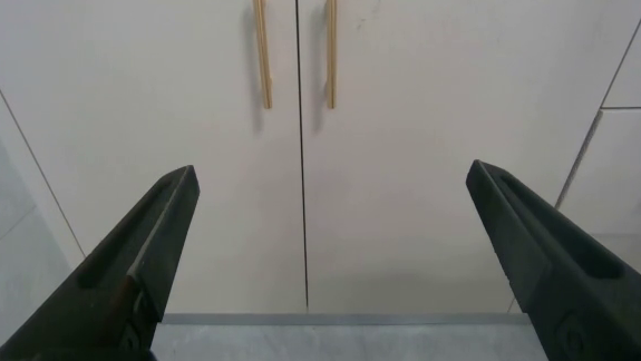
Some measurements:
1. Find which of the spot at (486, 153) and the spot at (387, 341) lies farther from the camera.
the spot at (387, 341)
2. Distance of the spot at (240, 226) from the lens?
about 56.9 cm
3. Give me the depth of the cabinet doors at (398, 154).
about 50.4 cm
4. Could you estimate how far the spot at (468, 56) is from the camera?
about 43.5 cm
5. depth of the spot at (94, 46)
about 41.7 cm
